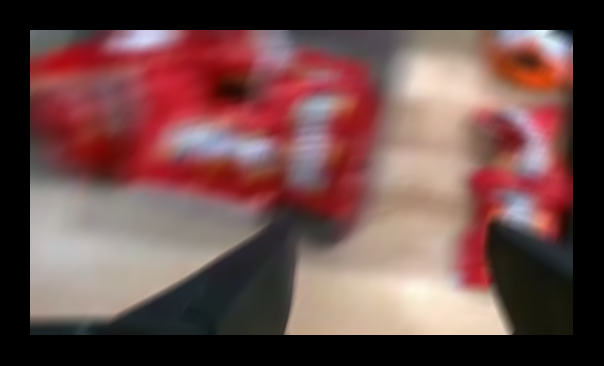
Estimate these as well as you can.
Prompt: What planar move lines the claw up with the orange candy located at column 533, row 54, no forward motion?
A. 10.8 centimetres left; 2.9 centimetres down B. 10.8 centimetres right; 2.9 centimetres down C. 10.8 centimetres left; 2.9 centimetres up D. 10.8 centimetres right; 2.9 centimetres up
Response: D.

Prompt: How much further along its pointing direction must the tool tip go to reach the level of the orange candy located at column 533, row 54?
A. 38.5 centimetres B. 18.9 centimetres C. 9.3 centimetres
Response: B.

